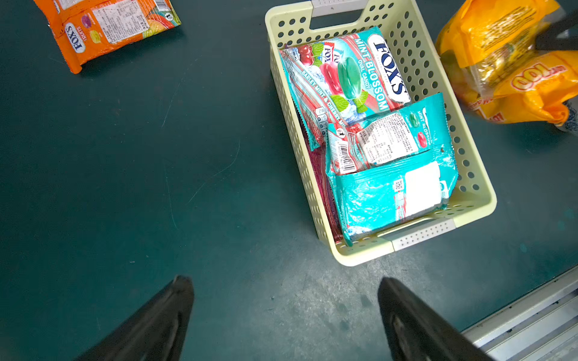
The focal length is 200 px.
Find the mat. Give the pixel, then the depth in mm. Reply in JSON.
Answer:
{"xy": [156, 187], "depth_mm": 274}

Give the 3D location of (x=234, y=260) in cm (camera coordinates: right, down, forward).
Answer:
(-6.9, 10.7, 26.9)

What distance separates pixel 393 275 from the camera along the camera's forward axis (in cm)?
28.8

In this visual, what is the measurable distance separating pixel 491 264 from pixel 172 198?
18.81 inches

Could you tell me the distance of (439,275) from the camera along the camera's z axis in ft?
0.97

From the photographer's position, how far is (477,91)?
0.27 meters

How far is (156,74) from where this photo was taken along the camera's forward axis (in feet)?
0.98

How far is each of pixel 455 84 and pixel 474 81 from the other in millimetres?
32

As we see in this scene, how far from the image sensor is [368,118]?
9.94 inches

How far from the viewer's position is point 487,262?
12.10 inches

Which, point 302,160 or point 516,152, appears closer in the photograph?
point 302,160

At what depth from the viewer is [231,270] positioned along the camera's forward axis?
26.7 centimetres

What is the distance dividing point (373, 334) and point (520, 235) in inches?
11.14

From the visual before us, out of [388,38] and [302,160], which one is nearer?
[302,160]

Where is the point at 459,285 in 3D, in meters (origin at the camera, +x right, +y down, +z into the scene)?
(0.256, 0.152, 0.297)

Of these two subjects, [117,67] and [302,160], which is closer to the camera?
[302,160]

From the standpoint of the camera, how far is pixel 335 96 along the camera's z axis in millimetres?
254

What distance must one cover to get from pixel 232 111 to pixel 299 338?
0.31 m
